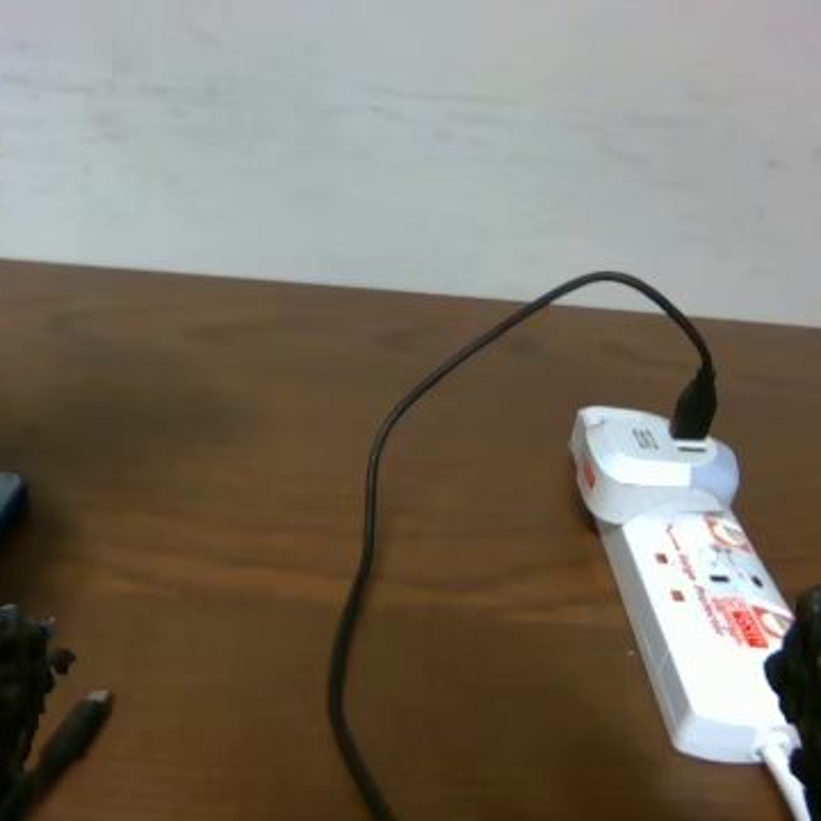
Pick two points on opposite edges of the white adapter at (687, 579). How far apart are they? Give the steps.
Real size ≈ 6.2 cm
Edges: (626, 603), (756, 554)
Apparent size = √((756 - 626)² + (603 - 554)²) = 139 px
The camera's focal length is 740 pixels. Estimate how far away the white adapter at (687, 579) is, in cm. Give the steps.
Depth = focal length · real size / apparent size = 740 · 6.2 / 139 = 33.0 cm
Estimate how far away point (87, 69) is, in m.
0.524
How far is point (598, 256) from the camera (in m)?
0.583
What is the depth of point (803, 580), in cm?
34.9
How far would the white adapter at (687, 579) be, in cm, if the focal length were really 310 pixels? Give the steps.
Depth = focal length · real size / apparent size = 310 · 6.2 / 139 = 13.8 cm
